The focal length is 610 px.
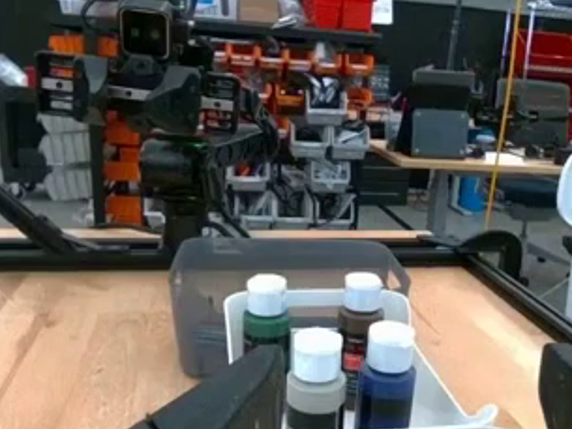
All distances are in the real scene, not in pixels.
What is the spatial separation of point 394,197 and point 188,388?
3558mm

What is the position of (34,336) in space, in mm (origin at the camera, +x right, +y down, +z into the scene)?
(-224, 111, 564)

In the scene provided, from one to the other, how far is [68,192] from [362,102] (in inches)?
55.84

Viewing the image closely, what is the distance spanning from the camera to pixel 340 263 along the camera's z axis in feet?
1.923

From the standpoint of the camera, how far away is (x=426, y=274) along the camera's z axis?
0.761 m

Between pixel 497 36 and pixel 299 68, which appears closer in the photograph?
pixel 299 68

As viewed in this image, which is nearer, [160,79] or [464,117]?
[160,79]

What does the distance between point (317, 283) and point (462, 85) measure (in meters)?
2.018

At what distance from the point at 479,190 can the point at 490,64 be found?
1.536m

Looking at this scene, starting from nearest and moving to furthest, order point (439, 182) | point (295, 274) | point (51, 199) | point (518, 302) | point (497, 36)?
point (295, 274) → point (518, 302) → point (439, 182) → point (51, 199) → point (497, 36)

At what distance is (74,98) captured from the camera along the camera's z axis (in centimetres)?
55.8

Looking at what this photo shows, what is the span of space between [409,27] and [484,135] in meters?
2.353

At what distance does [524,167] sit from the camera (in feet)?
7.636

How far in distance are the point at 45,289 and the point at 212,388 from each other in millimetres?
642

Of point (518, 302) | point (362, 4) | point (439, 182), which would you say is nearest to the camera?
point (518, 302)

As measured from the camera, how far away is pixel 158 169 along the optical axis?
71.8cm

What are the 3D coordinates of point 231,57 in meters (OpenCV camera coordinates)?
(-0.194, -0.584, 2.363)

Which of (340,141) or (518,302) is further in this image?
(340,141)

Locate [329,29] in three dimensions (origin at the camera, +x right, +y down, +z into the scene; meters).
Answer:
(0.168, -0.687, 2.318)

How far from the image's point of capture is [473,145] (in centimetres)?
264.1

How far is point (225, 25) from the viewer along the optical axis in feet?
7.712

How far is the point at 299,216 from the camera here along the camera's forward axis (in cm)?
251.2

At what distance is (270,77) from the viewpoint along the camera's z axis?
2362 millimetres
